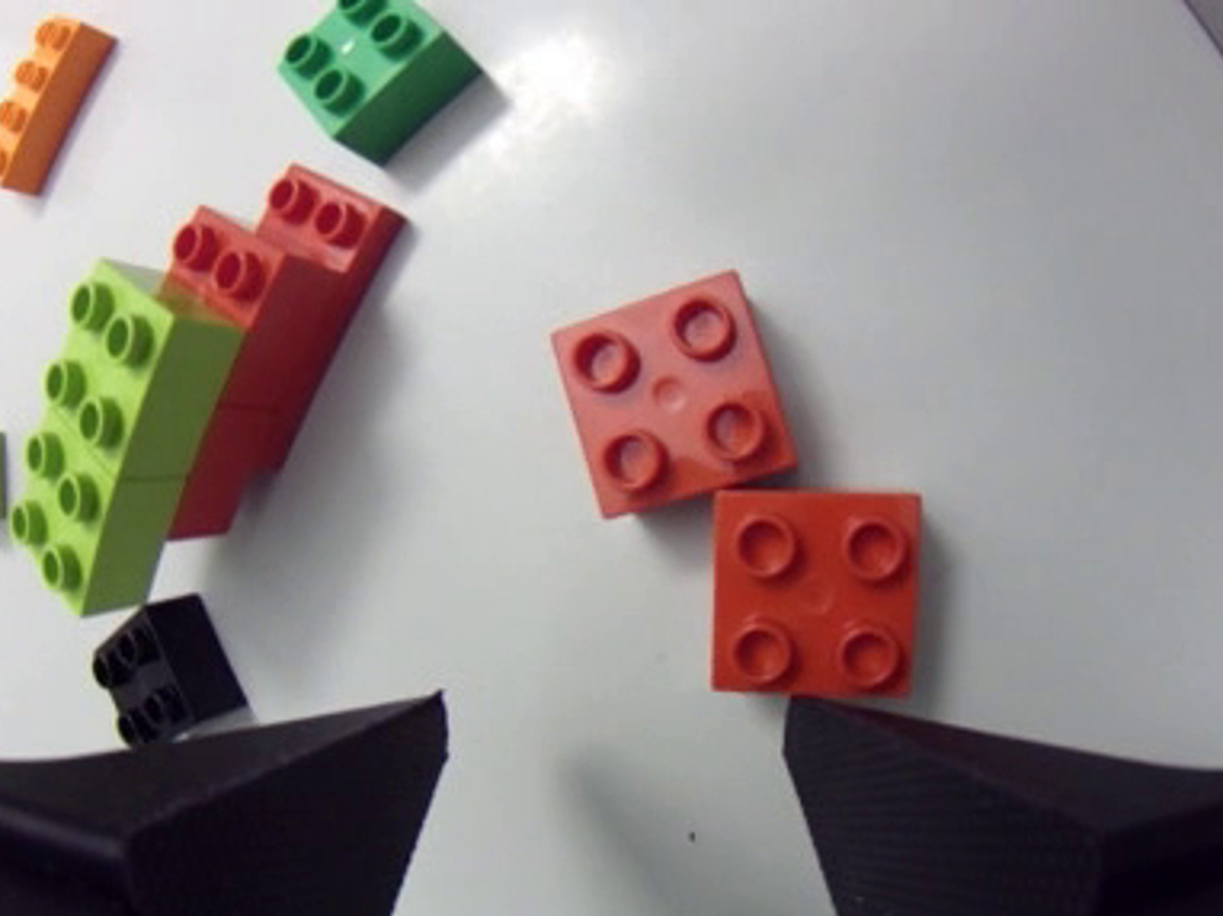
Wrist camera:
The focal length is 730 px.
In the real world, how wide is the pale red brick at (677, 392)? It's about 3.1 cm across.
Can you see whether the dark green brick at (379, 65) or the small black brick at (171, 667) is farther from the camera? The farther one is the small black brick.
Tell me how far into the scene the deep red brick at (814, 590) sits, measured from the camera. 10.4 cm, roughly.
